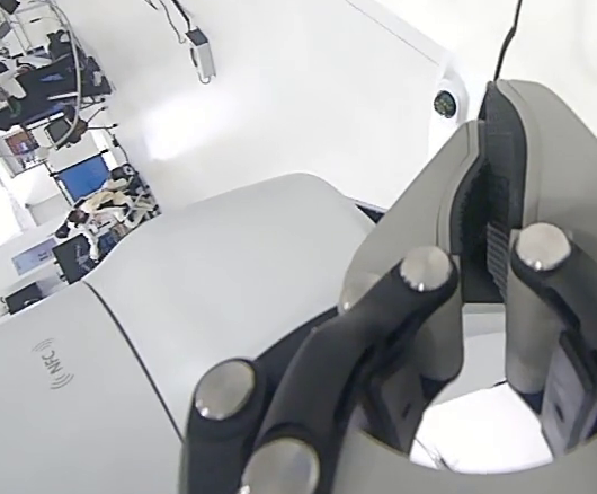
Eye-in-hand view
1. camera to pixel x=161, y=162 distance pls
roughly 167.2in
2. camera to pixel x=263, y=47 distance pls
roughly 84.1in
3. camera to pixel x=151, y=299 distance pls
roughly 17.4in
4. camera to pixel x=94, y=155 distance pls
roughly 183.0in
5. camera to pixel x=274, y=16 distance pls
roughly 76.1in
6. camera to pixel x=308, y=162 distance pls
roughly 91.1in
